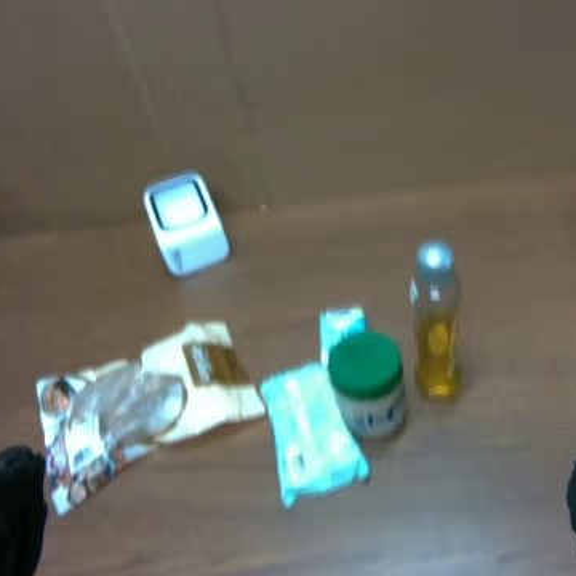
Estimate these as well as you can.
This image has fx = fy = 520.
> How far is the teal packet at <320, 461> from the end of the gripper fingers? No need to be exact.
39 cm.
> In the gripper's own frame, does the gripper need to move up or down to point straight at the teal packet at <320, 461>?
Down.
